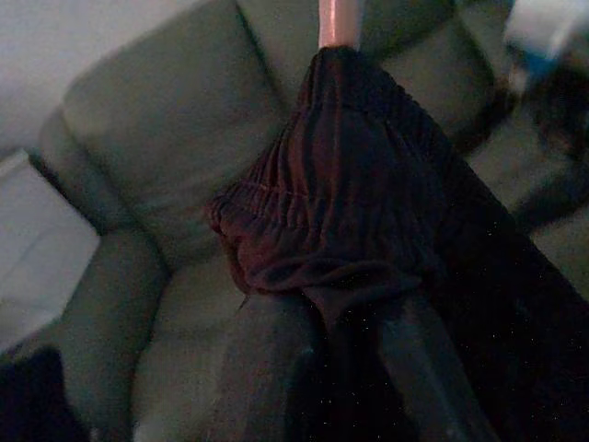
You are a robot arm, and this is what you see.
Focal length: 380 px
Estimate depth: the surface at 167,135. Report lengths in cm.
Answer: 85.2 centimetres
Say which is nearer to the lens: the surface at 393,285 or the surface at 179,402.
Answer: the surface at 393,285
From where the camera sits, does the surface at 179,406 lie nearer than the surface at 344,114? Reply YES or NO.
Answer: NO
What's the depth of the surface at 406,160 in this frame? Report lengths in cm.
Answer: 8.7 centimetres
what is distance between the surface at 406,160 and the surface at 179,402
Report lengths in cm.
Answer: 65.3 centimetres
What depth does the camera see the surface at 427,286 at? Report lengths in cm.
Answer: 7.7 centimetres
